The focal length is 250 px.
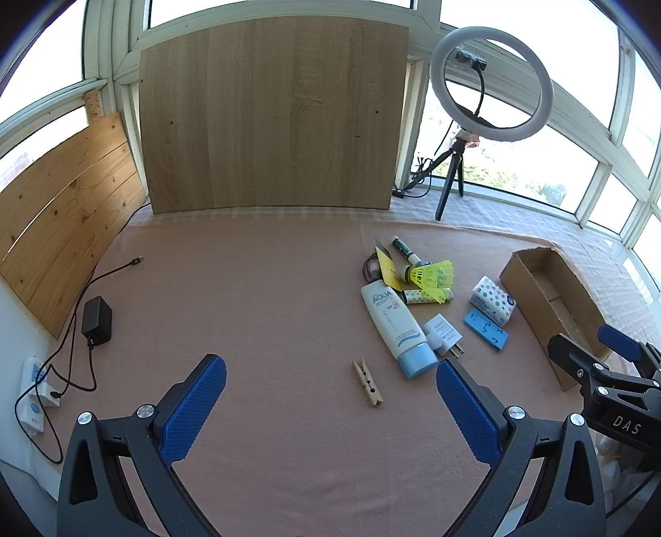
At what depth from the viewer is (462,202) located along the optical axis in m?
0.602

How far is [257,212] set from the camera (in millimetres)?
494

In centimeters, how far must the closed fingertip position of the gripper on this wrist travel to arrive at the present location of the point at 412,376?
18.2

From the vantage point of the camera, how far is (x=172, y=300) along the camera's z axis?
1.091ft

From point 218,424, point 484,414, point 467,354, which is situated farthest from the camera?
point 467,354

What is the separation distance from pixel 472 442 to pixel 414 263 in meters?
0.360

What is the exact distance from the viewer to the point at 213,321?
1.043 ft

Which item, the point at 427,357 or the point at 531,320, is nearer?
the point at 427,357

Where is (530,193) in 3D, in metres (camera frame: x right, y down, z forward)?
(0.706, -0.317, 0.662)

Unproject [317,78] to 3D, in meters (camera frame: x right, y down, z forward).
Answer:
(-0.026, -0.373, 0.355)

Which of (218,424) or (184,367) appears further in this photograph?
(184,367)

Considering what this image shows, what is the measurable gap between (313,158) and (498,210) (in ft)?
1.781

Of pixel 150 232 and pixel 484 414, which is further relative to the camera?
pixel 150 232

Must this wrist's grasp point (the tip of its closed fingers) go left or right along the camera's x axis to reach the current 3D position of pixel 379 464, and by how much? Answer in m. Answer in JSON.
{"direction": "right", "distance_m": 0.050}

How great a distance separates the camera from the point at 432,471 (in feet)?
0.669

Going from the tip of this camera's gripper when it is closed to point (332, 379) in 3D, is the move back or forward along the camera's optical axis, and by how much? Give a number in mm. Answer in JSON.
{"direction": "forward", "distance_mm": 148}

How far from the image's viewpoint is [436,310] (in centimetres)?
35.4

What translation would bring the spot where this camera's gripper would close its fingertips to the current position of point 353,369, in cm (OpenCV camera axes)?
(2.6, 6.8, 15.9)

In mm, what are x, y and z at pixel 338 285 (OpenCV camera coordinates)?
(9, 5, 376)

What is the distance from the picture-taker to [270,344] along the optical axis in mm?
303

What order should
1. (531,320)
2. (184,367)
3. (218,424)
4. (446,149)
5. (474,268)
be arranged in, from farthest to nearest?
(446,149) → (474,268) → (531,320) → (184,367) → (218,424)

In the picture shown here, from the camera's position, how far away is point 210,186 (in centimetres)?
46.8

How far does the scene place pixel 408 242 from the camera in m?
0.454

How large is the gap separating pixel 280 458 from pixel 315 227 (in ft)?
1.249

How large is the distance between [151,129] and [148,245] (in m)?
0.257

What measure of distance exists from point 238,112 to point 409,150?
388mm

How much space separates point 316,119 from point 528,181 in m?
0.739
